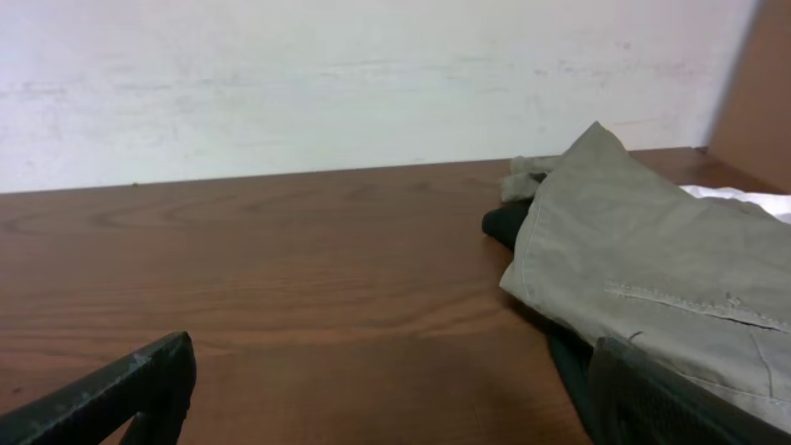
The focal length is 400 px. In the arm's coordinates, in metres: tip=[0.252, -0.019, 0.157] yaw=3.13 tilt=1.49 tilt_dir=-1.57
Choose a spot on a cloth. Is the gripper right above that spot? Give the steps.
Cloth: pixel (644, 260)
Spot straight below the gripper: below the picture
Error right in the picture ≈ 0.173 m
Error up in the picture ≈ 0.175 m
Picture right, in the arm's axes = (cos(yaw), sin(yaw)) = (cos(3.13), sin(3.13)) = (-1.000, 0.012)
Picture up, in the arm's axes = (-sin(yaw), cos(yaw)) = (-0.012, -1.000)
Move = error right × picture right + error up × picture up = 0.173 × (-1.000, 0.012) + 0.175 × (-0.012, -1.000) = (-0.175, -0.173) m
Target = tip + move = (0.252, -0.019) + (-0.175, -0.173) = (0.077, -0.192) m
Length of the move = √((-0.175)² + (-0.173)²) = 0.246 m
Lined up (within 0.02 m)? 0.246 ≥ 0.02, so no
